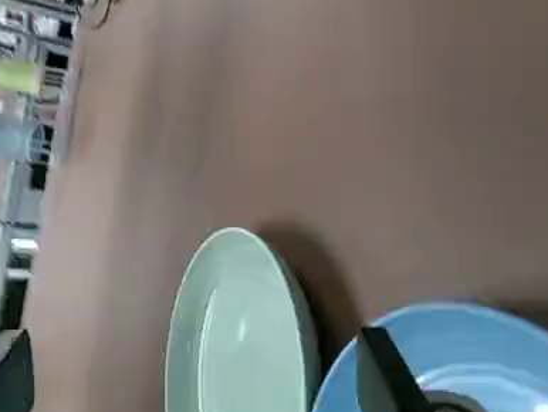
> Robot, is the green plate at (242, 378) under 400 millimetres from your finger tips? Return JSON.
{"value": true}
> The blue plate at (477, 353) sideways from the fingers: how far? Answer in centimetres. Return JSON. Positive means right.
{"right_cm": 10.4}
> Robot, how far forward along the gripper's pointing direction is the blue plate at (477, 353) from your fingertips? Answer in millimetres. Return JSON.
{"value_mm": 52}
